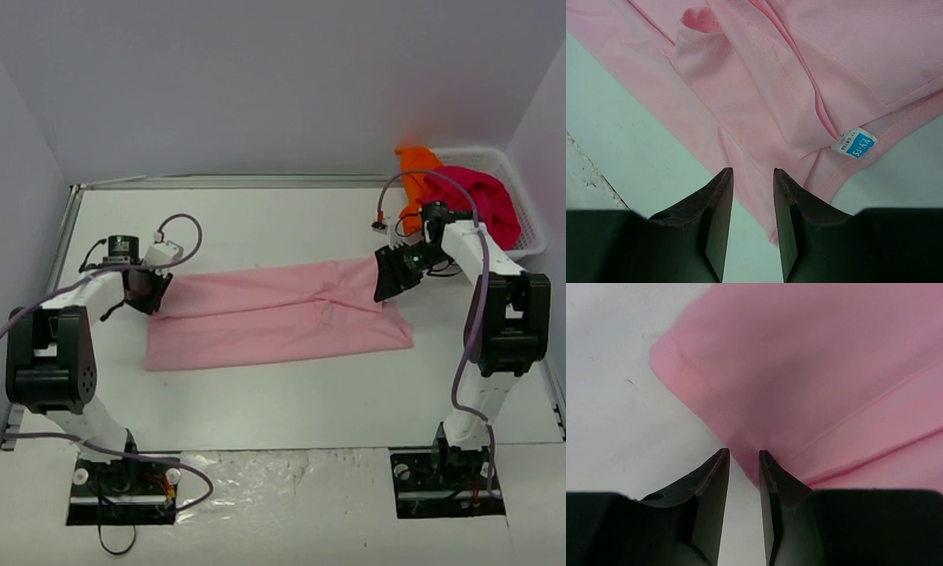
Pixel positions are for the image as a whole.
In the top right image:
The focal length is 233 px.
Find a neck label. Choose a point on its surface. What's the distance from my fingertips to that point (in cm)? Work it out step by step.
Where the fingertips would meet: at (752, 173), depth ≈ 14.9 cm
Neck label: at (854, 143), depth ≈ 18.0 cm
Forward = object depth - fingertip depth = 18.0 - 14.9 = 3.1 cm
Right of the fingertips ≈ 7.9 cm
Down from the fingertips ≈ -1.8 cm
Straight-line distance = √(forward² + right² + down²) = √(3.1² + 7.9² + (-1.8)²) = 8.7 cm
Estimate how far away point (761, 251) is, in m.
0.268
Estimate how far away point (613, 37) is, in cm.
26.8
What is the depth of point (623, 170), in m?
0.349
